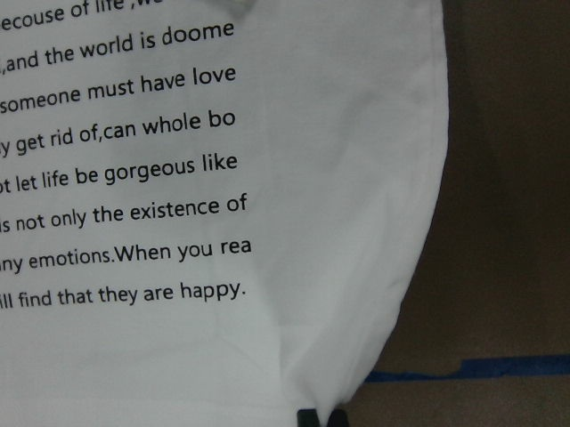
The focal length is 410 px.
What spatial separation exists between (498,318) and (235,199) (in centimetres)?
14.3

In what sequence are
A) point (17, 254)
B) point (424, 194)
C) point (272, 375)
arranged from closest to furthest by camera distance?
point (424, 194) → point (272, 375) → point (17, 254)

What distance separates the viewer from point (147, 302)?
0.733 ft

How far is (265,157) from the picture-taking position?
0.209 m

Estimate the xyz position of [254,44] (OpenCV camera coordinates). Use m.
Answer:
(-0.016, -0.085, 0.207)

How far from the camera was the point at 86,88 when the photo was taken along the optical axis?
22.1 cm

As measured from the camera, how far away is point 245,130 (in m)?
0.210

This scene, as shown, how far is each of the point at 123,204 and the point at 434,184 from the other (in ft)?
0.522

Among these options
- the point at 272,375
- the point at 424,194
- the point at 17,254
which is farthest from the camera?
the point at 17,254

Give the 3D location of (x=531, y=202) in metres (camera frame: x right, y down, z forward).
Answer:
(0.117, -0.005, 0.197)

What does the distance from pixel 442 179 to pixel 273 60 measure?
0.335 ft

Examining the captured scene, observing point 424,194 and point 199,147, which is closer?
point 424,194

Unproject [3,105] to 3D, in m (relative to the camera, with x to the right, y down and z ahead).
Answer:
(-0.159, -0.060, 0.230)

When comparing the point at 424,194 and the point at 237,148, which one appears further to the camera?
the point at 237,148

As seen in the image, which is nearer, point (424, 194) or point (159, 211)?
point (424, 194)

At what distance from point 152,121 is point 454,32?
0.515ft

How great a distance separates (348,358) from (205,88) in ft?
0.489

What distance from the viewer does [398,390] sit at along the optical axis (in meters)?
0.211

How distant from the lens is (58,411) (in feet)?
0.777

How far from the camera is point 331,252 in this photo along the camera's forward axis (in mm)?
201

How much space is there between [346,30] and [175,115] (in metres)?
0.096

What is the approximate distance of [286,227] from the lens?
0.210m

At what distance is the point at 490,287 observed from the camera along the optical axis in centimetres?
20.2
